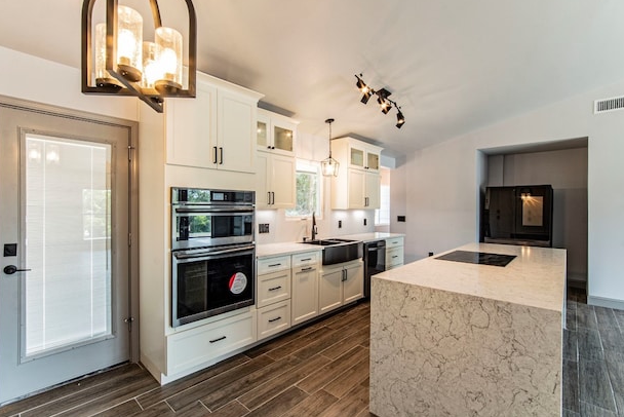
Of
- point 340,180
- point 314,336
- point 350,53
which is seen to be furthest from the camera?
point 340,180

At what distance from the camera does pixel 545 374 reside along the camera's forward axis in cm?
142

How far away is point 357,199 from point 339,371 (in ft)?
8.84

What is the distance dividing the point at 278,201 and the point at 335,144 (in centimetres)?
160

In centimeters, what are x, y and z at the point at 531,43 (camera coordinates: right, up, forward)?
(211, 159, 287)

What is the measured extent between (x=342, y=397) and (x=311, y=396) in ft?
0.73

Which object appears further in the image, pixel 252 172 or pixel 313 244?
pixel 313 244

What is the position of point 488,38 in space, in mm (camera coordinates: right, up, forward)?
(1587, 1534, 2681)

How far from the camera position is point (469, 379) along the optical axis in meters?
1.62

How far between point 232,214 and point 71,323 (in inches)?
58.1

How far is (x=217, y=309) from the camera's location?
2.45m

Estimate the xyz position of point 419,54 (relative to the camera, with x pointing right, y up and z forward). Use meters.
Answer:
(1.01, 1.44, 2.79)

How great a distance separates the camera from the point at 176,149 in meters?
2.22

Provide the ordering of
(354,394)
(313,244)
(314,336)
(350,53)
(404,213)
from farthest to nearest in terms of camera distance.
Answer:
1. (404,213)
2. (313,244)
3. (314,336)
4. (350,53)
5. (354,394)

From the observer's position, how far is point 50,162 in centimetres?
218

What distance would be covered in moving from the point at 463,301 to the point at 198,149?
6.91 feet

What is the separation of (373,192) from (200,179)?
3291 mm

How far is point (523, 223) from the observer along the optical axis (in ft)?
16.3

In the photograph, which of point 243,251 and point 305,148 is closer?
point 243,251

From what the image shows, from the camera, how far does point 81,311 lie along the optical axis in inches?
92.2

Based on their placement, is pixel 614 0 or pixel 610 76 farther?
pixel 610 76

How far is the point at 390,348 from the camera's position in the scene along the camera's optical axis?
189 centimetres

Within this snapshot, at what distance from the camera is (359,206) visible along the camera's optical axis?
15.5 feet
